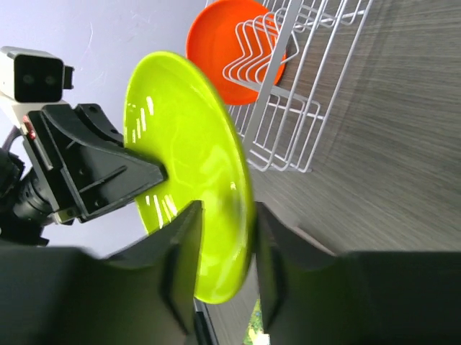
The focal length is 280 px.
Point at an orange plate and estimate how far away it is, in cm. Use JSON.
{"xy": [213, 47], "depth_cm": 42.2}
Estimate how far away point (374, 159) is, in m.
0.262
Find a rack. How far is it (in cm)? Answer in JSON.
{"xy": [281, 129], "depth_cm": 35.6}
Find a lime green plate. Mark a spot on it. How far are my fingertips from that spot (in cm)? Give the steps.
Where the fingertips would meet: pixel (226, 206), depth: about 14.9 cm
Lime green plate: pixel (178, 123), depth: about 18.0 cm
Forward = object depth - fingertip depth = 18.0 - 14.9 = 3.1 cm
Right of the fingertips: about -3.1 cm
Down from the fingertips: about -4.9 cm
Total distance = sqrt(forward^2 + right^2 + down^2) = sqrt(3.1^2 + (-3.1)^2 + (-4.9)^2) = 6.6 cm
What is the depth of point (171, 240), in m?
0.090
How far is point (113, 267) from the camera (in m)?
0.043
